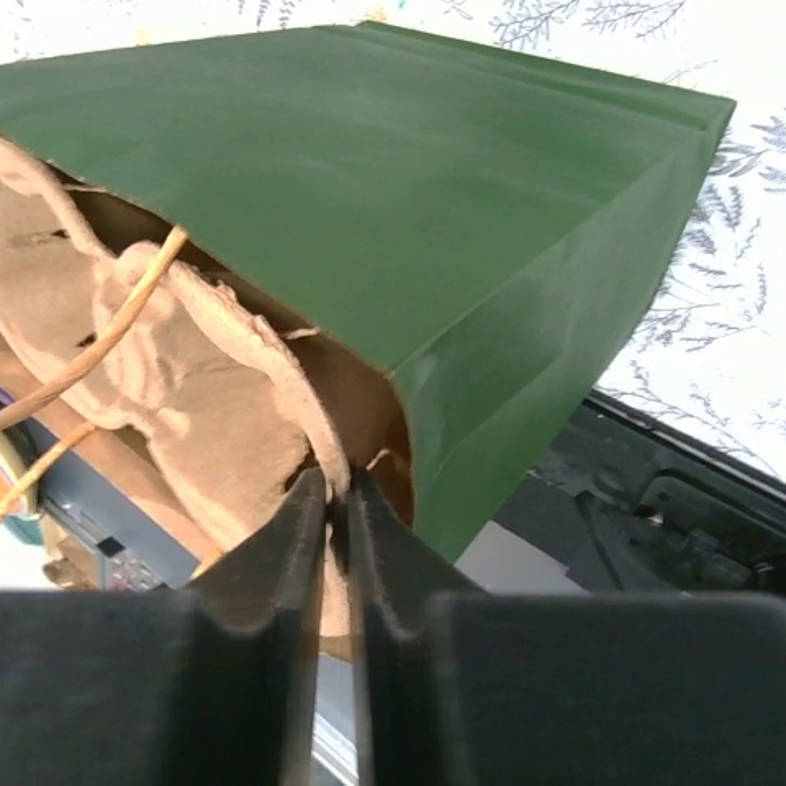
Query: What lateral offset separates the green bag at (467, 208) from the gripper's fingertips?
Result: 34 mm to the right
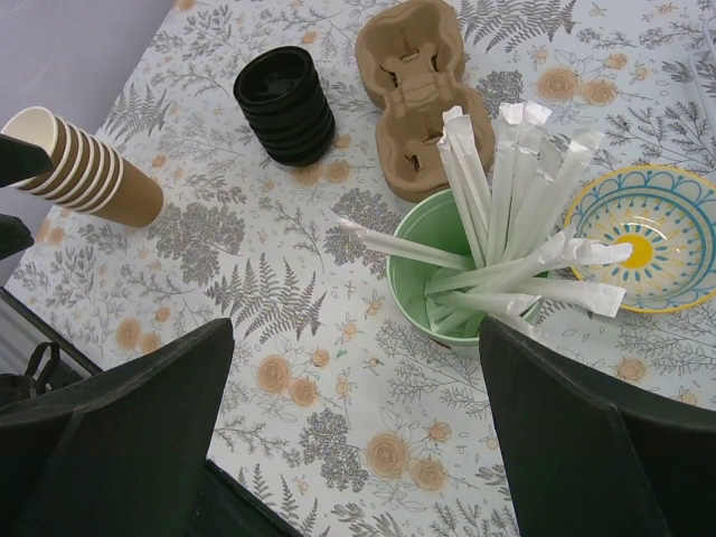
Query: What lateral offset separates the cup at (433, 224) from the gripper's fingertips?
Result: 56 mm to the right
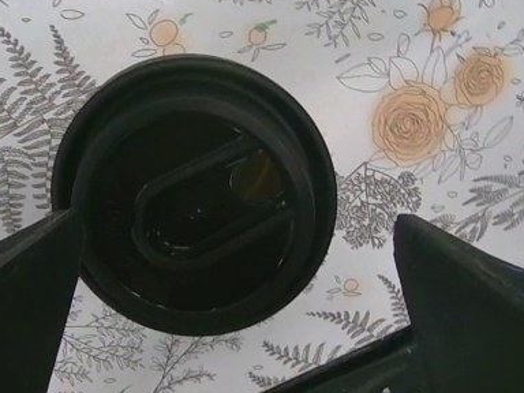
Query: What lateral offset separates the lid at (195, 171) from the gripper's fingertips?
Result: 12 mm to the left
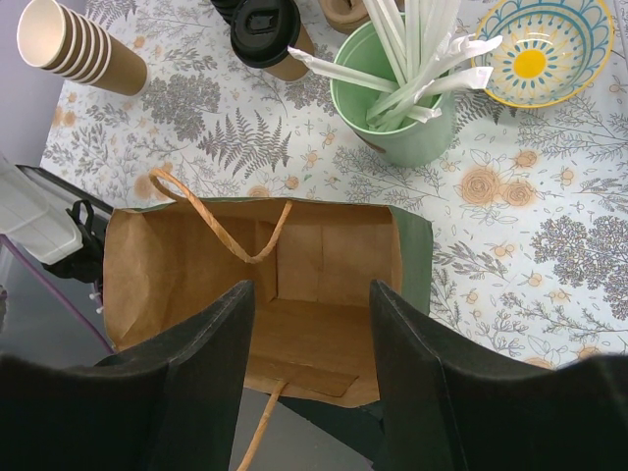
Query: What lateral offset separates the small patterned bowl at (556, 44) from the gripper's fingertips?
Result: 257 mm to the right
